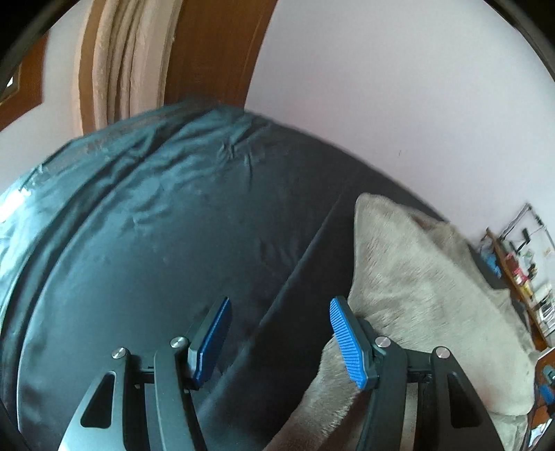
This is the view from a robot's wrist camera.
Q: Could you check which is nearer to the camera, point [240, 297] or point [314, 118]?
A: point [240, 297]
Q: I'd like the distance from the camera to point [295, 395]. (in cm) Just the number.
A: 10.3
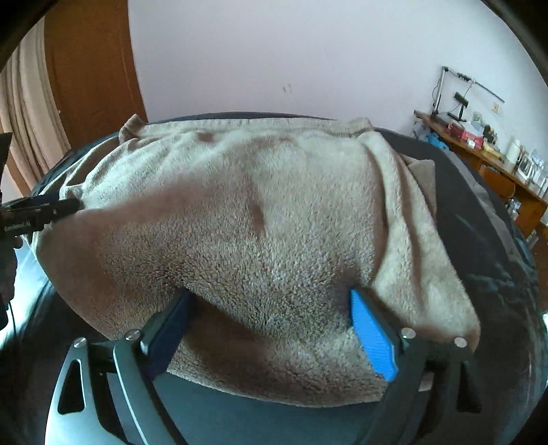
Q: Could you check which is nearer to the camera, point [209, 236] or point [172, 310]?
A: point [172, 310]
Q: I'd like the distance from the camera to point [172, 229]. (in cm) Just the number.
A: 11.0
